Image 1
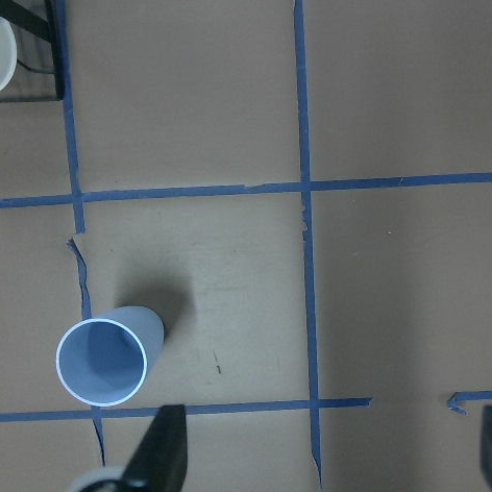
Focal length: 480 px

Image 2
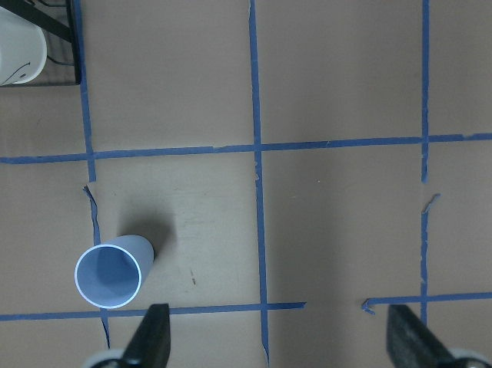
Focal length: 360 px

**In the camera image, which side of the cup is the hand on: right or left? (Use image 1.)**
right

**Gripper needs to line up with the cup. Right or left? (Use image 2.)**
left

